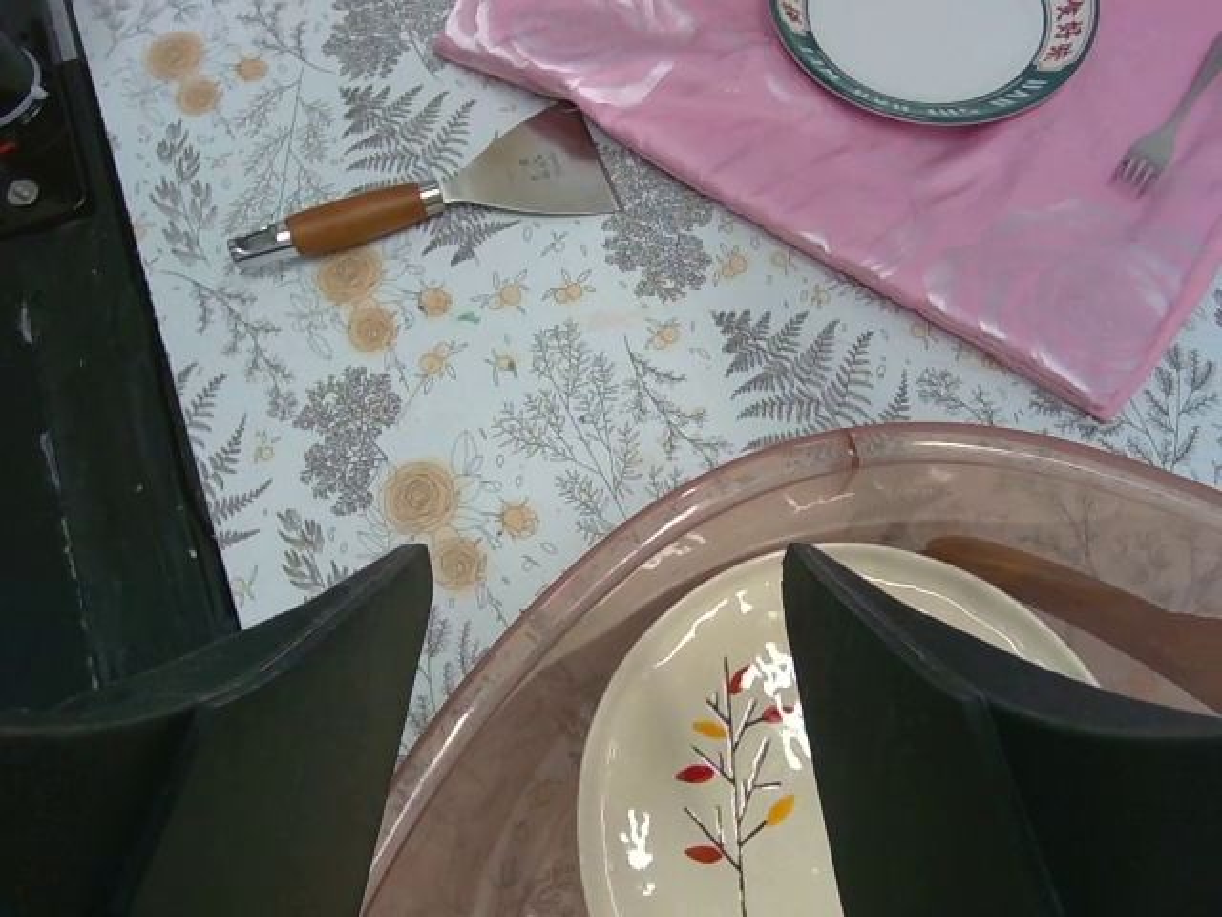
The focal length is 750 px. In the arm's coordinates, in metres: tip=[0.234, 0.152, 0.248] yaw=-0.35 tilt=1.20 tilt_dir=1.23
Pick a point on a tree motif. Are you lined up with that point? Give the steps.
Tree motif: at (726, 784)
Going straight down, the gripper lands at: (616, 643)
Error right in the picture: about 0.043 m
Error up in the picture: about -0.053 m
Picture right, in the arm's axes = (cos(yaw), sin(yaw)) = (cos(-0.35), sin(-0.35)) = (0.939, -0.343)
Picture up, in the arm's axes = (-sin(yaw), cos(yaw)) = (0.343, 0.939)
Move = error right * picture right + error up * picture up = 0.043 * (0.939, -0.343) + (-0.053) * (0.343, 0.939) = (0.022, -0.065) m
Goal = tip + move = (0.234, 0.152) + (0.022, -0.065) = (0.256, 0.087) m
Distance to move = sqrt(0.022^2 + (-0.065)^2) = 0.069 m
Lined up (within 0.02 m)? 0.069 >= 0.02, so no
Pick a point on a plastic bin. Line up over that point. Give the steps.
Plastic bin: at (554, 602)
Going straight down, the gripper lands at: (616, 643)
Error right in the picture: about -0.016 m
Error up in the picture: about 0.004 m
Picture right, in the arm's axes = (cos(yaw), sin(yaw)) = (cos(-0.35), sin(-0.35)) = (0.939, -0.343)
Picture up, in the arm's axes = (-sin(yaw), cos(yaw)) = (0.343, 0.939)
Move = error right * picture right + error up * picture up = -0.016 * (0.939, -0.343) + 0.004 * (0.343, 0.939) = (-0.014, 0.009) m
Goal = tip + move = (0.234, 0.152) + (-0.014, 0.009) = (0.220, 0.161) m
Distance to move = sqrt((-0.014)^2 + 0.009^2) = 0.017 m
Lined up before the move (within 0.02 m)? 0.017 < 0.02, so yes
